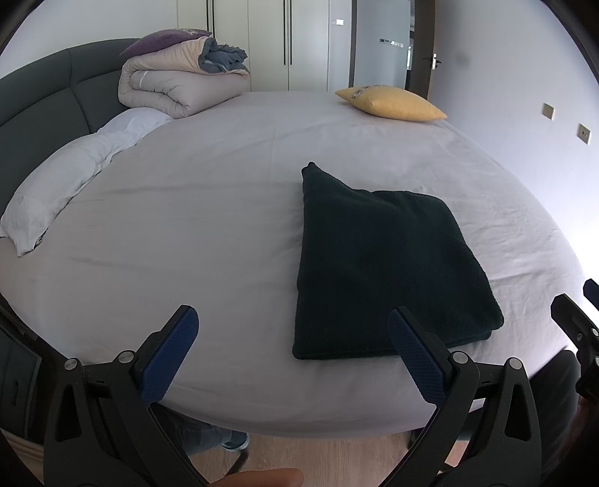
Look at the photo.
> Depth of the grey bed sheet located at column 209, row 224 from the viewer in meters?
about 0.352 metres
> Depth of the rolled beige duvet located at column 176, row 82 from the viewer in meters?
about 0.835 metres
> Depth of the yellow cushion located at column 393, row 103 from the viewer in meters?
about 0.733 metres
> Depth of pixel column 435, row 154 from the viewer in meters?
about 0.522 metres
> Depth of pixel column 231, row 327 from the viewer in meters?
about 0.235 metres
